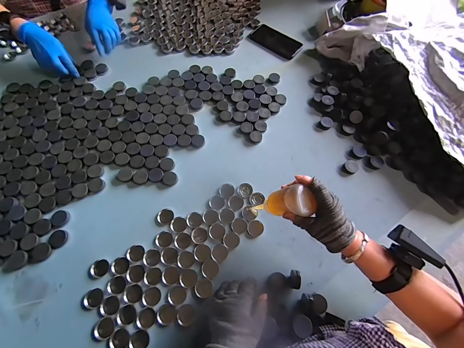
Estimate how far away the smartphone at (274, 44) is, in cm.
71.4
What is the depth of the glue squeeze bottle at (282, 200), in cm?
39.8
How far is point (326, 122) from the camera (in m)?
0.58
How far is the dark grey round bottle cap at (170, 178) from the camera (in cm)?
51.0
